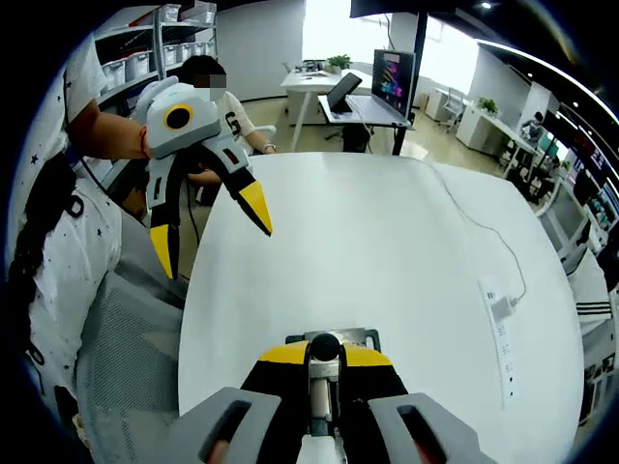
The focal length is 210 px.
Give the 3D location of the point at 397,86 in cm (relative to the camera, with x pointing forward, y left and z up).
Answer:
(48.9, -25.6, 52.3)

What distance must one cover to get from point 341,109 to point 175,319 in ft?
2.338

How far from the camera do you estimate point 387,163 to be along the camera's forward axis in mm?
556

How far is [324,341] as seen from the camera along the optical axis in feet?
0.391

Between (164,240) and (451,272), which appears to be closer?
(164,240)

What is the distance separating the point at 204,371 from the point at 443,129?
14.588 feet

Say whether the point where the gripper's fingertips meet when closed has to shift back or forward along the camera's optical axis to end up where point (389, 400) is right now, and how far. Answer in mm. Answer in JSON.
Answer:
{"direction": "back", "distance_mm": 76}

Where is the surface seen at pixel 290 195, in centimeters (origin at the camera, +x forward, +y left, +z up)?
(45.3, 6.5, 11.3)

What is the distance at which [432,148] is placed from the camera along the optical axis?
2289mm

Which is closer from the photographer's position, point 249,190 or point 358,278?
point 249,190

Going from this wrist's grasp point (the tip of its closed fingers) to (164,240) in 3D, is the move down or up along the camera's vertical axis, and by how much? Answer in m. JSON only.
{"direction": "up", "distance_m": 0.066}

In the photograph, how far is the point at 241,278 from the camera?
33.0cm

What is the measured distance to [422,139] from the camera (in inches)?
95.13

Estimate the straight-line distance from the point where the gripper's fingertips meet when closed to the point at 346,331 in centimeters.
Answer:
13.4

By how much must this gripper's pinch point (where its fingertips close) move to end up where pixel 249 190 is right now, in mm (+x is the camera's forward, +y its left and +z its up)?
(45, 66, 110)

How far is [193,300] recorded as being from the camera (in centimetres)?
29.9

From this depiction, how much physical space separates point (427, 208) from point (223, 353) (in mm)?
520

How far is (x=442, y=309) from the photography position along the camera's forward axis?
0.305 meters

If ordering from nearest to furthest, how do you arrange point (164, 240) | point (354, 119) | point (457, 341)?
point (164, 240)
point (457, 341)
point (354, 119)

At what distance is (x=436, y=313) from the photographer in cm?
30.2

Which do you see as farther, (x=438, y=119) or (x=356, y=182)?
(x=438, y=119)

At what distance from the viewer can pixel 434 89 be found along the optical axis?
2648 mm

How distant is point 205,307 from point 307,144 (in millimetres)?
2242

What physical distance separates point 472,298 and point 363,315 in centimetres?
23.7

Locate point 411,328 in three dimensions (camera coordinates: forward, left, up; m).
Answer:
(0.289, -0.149, -0.134)

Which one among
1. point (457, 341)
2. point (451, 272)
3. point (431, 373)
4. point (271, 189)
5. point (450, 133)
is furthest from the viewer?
point (450, 133)

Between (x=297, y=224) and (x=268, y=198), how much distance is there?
106mm
